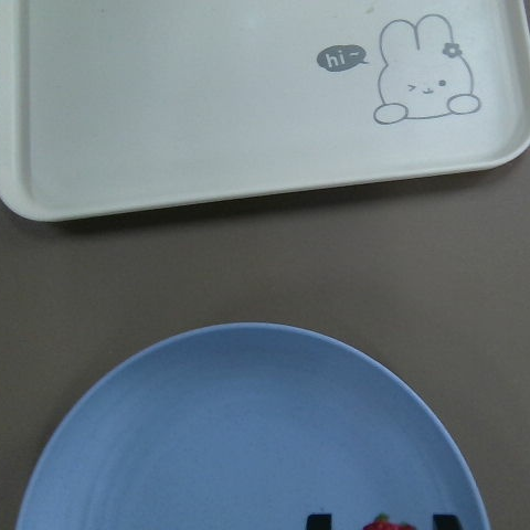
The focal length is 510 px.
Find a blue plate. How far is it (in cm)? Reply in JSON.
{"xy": [234, 425], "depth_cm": 26.5}
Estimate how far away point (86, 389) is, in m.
0.278
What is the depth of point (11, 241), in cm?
29.4
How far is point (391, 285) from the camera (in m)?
0.275
